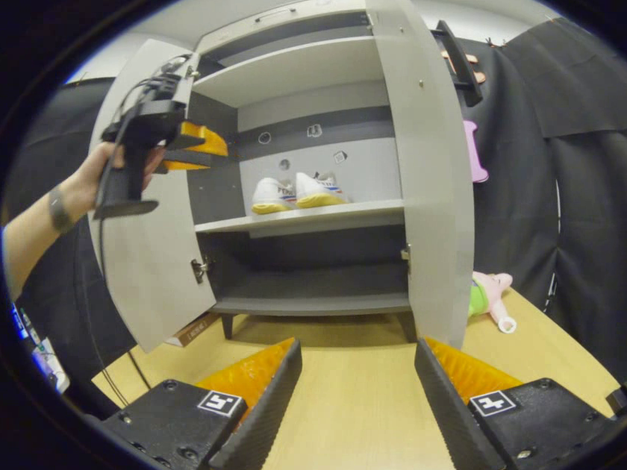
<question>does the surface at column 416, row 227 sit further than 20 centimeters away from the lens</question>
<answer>yes</answer>
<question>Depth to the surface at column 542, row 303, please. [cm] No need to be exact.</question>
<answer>72 centimeters</answer>
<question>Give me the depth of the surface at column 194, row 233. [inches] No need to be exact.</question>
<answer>21 inches</answer>
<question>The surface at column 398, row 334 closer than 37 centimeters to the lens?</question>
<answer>no</answer>
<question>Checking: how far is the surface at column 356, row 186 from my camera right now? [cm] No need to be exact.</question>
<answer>68 centimeters</answer>
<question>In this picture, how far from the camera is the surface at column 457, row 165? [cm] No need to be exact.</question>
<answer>14 centimeters</answer>
